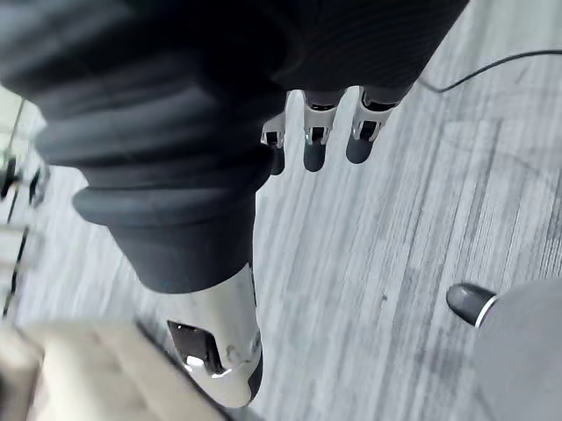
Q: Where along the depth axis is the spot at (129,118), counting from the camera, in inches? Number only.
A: 1.8
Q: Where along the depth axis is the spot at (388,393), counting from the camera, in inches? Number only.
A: 22.5
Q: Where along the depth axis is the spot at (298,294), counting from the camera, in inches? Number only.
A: 29.8
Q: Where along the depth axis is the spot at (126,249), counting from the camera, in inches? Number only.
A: 2.6
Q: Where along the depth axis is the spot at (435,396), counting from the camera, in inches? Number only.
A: 20.5
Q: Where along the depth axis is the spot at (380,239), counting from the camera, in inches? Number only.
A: 25.1
